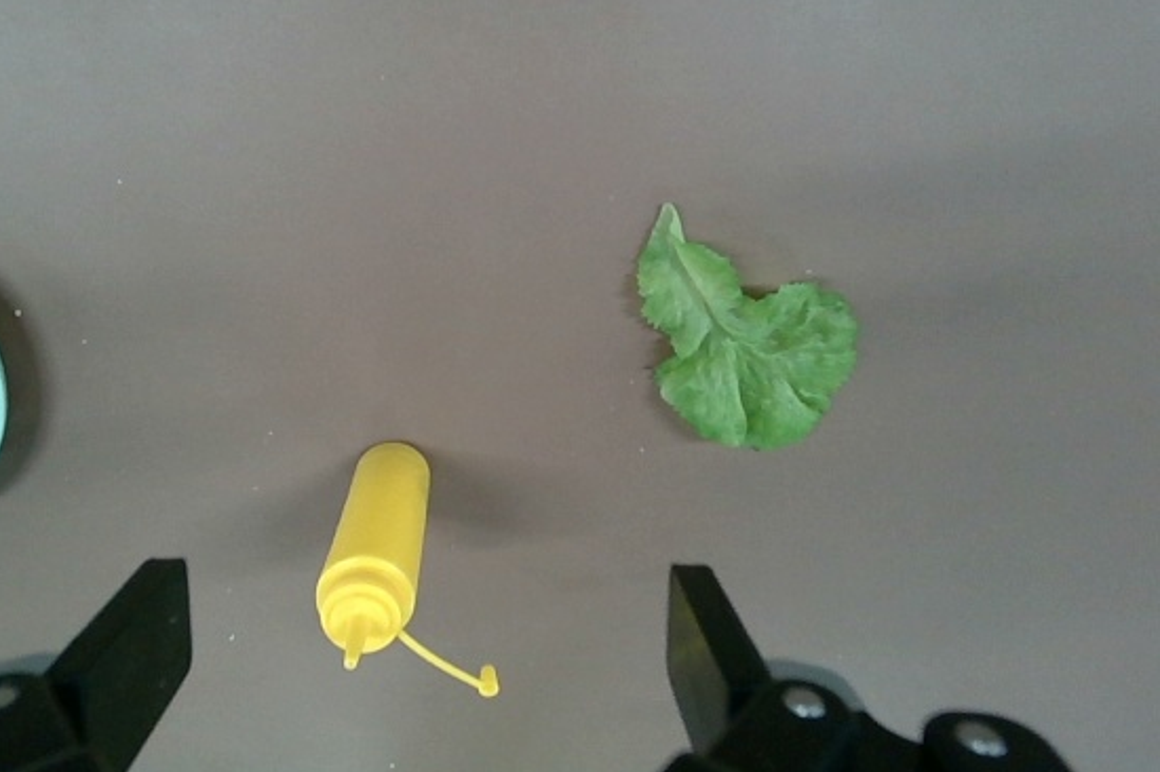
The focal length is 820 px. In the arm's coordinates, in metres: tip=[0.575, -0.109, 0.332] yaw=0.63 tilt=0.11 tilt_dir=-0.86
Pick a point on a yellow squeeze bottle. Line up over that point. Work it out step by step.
Yellow squeeze bottle: at (370, 576)
Spot straight below the gripper: (461, 262)
Gap right in the image ≈ -0.042 m
Gap up in the image ≈ -0.123 m
Image right, in the arm's axes = (cos(yaw), sin(yaw)) = (cos(0.63), sin(0.63)) = (0.808, 0.589)
Image up, in the arm's axes = (-sin(yaw), cos(yaw)) = (-0.589, 0.808)
Move = gap right * image right + gap up * image up = -0.042 * (0.808, 0.589) + (-0.123) * (-0.589, 0.808) = (0.039, -0.124) m
Goal = tip + move = (0.575, -0.109) + (0.039, -0.124) = (0.614, -0.233) m
Length of the move = sqrt(0.039^2 + (-0.124)^2) = 0.130 m
Lined up before moving (within 0.02 m)? 0.130 >= 0.02, so no
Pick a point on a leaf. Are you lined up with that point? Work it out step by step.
Leaf: at (754, 372)
Spot straight below the gripper: (461, 262)
Gap right in the image ≈ 0.176 m
Gap up in the image ≈ -0.068 m
Image right, in the arm's axes = (cos(yaw), sin(yaw)) = (cos(0.63), sin(0.63)) = (0.808, 0.589)
Image up, in the arm's axes = (-sin(yaw), cos(yaw)) = (-0.589, 0.808)
Move = gap right * image right + gap up * image up = 0.176 * (0.808, 0.589) + (-0.068) * (-0.589, 0.808) = (0.182, 0.049) m
Goal = tip + move = (0.575, -0.109) + (0.182, 0.049) = (0.757, -0.060) m
Length of the move = sqrt(0.182^2 + 0.049^2) = 0.188 m
Lined up (within 0.02 m)? 0.188 >= 0.02, so no
